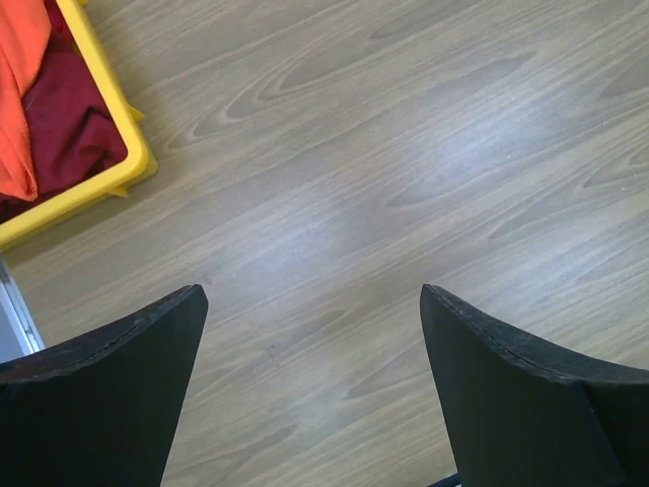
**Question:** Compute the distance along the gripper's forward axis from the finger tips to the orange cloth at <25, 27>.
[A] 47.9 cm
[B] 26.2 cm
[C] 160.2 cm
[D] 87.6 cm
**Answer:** [B]

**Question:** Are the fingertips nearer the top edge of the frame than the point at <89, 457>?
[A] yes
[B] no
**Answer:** [A]

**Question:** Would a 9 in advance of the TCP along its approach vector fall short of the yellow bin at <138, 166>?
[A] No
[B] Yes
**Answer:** [A]

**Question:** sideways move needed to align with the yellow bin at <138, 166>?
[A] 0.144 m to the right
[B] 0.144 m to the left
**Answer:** [B]

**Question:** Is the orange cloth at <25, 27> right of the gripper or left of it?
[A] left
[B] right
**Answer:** [A]

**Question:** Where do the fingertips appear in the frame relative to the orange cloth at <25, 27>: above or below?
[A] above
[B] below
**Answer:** [B]

